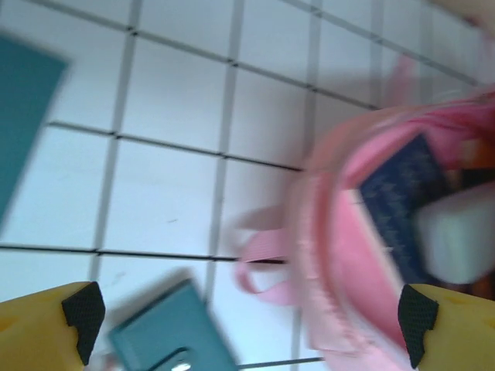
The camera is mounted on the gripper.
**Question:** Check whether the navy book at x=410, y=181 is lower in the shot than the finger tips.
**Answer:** no

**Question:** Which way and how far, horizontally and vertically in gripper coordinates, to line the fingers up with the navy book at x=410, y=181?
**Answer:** right by 16.7 cm / down by 6.2 cm

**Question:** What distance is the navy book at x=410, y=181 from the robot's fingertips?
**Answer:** about 28.0 cm

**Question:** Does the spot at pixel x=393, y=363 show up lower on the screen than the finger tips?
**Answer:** yes

